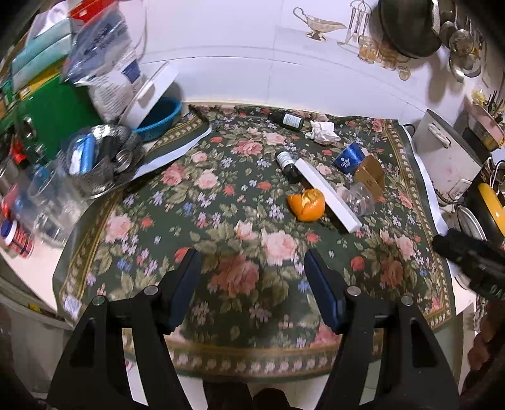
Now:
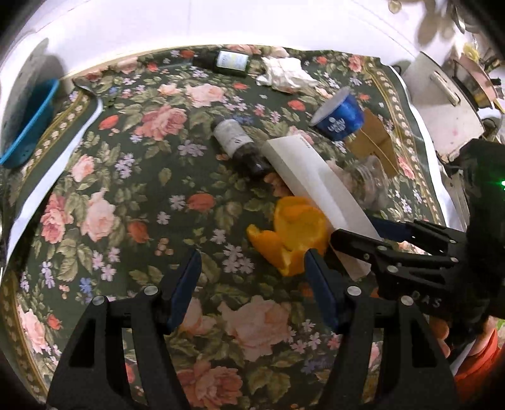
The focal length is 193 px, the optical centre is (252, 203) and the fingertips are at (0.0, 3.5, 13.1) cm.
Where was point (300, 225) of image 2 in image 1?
[311, 195]
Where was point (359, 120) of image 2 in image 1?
[358, 159]
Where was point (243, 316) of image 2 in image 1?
[272, 237]
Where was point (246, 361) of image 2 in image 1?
[266, 263]
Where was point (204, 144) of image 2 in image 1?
[270, 162]
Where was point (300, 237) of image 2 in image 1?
[310, 200]
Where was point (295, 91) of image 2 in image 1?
[327, 143]
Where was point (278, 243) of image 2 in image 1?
[300, 201]
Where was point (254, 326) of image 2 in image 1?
[276, 244]
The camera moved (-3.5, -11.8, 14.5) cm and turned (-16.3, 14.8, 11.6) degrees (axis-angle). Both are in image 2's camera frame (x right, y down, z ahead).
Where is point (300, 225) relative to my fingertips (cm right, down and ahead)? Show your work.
In image 1: (311, 195)
Lens distortion: small
With the camera's turn undone = (311, 195) rotated by (16.3, -14.8, -11.6) degrees = (253, 132)
Disparity in y = 132 - 225 = -93 px
Pixels from centre = 132 - 203 = -71 px
Depth = (focal length * move down - pixels from centre * move ahead) / disparity = (193 * (-11.8) - (-71) * 14.5) / (-93) = (-2277.4 - (-1029.5)) / (-93) = -1247.9 / (-93) = 13.4 cm
Right of the camera = (x - centre x) * depth / focal length = (300 - 252) * 13.4 / 193 = 3.3 cm
Down from the camera = (y - centre y) * depth / focal length = (225 - 203) * 13.4 / 193 = 1.5 cm
From the fingertips = (right, down, depth) - fingertips = (3.3, 1.5, 13.4) - (0.0, 3.5, 13.1) = (3.3, -2.0, 0.3) cm
Would the fingertips close on that exact spot? maybe
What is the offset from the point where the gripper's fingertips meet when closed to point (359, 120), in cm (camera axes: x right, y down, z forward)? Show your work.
In image 1: (358, 159)
Lens distortion: large, but it mostly cancels out here
With the camera's turn undone = (358, 159) rotated by (16.3, -14.8, -11.6) degrees = (292, 87)
Disparity in x = 292 - 359 = -67 px
Pixels from centre = 292 - 252 = 40 px
Depth = (focal length * move right - pixels from centre * move ahead) / disparity = (193 * (-3.5) - 40 * 14.5) / (-67) = (-675.5 - 580) / (-67) = -1255.5 / (-67) = 18.7 cm
Right of the camera: about 12.4 cm
Down from the camera: about -9.7 cm
From the fingertips = (right, down, depth) - fingertips = (12.4, -9.7, 18.7) - (0.0, 3.5, 13.1) = (12.4, -13.2, 5.6) cm
Would the fingertips close on that exact spot? no
